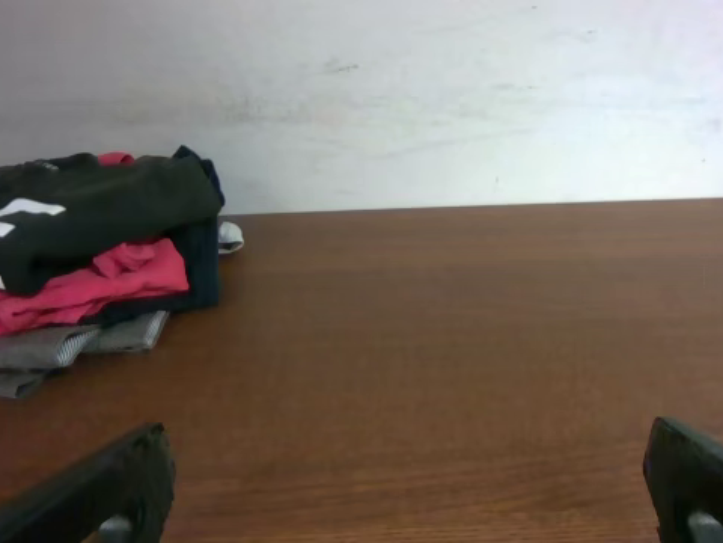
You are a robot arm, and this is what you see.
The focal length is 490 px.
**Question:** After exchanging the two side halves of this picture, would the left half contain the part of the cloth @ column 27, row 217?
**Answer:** no

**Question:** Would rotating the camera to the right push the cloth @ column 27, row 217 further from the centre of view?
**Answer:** yes

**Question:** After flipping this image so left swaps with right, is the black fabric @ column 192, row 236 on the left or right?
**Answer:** right

